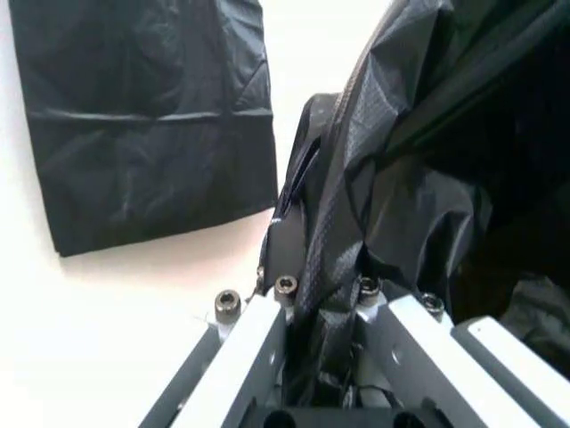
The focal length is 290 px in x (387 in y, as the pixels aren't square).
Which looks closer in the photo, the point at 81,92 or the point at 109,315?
the point at 81,92

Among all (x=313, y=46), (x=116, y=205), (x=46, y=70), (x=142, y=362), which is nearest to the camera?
(x=46, y=70)

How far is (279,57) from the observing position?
47.7cm

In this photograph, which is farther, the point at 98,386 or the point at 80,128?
the point at 98,386

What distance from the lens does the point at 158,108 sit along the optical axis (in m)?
0.364

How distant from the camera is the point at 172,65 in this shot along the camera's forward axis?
365 millimetres

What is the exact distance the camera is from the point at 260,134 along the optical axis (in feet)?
1.458

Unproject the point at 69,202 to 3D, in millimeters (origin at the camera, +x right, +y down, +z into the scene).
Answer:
(-252, -12, 335)

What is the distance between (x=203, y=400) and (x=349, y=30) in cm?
58.7

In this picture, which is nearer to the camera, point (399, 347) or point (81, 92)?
point (399, 347)

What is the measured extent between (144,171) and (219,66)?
146 mm

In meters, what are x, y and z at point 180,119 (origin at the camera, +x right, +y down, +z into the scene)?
(-0.136, -0.095, 0.378)

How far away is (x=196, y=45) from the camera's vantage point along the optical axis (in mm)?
377

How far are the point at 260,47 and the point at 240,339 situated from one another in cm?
41.9

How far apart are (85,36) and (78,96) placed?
0.165ft

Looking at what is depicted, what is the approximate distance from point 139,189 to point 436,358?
1.230ft

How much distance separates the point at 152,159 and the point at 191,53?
0.114m

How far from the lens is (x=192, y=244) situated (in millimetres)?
447

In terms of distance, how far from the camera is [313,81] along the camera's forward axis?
1.706 ft

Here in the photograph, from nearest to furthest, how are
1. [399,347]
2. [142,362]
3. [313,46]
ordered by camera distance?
[399,347], [142,362], [313,46]

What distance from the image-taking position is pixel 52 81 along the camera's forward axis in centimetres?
30.8

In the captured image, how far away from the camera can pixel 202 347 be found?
3.13 inches

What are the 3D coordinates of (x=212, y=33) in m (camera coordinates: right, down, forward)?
(-0.096, -0.184, 0.386)
